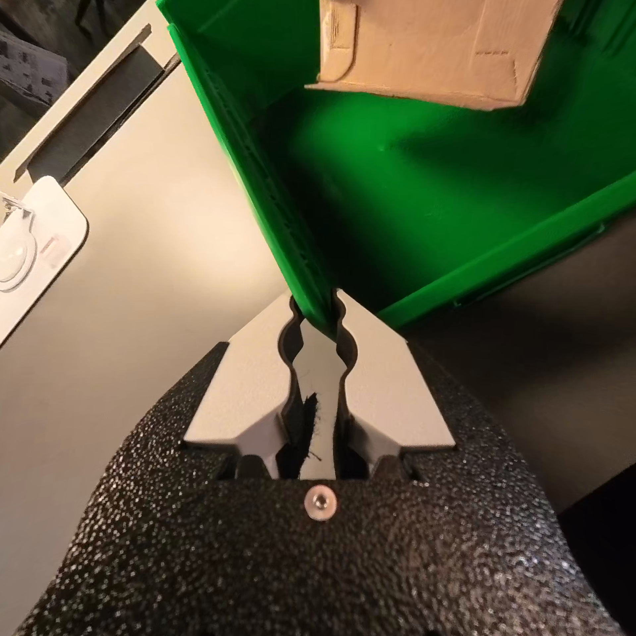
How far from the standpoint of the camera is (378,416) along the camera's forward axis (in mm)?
70

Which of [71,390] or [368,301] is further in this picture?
[71,390]

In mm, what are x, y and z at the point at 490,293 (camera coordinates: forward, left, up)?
(178, -115, 16)

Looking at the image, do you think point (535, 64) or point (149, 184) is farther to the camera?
point (149, 184)

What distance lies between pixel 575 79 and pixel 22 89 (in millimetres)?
2580

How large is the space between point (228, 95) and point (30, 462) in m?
0.422

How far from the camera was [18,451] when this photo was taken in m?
0.293

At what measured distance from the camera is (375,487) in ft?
0.170

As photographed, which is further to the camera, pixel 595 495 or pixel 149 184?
pixel 149 184

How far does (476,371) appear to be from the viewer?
7.06 inches

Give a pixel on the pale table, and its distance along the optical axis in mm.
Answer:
(154,240), 297 mm

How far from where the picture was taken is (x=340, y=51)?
17.3 cm

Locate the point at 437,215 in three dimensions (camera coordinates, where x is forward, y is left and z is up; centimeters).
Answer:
(20.3, -9.1, 7.8)

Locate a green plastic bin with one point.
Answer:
[413, 192]

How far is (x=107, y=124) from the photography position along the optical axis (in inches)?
14.59

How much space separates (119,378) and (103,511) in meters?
0.274

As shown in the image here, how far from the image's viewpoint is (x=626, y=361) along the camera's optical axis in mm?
157

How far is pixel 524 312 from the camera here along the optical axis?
0.583ft

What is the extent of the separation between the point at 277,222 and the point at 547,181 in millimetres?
190
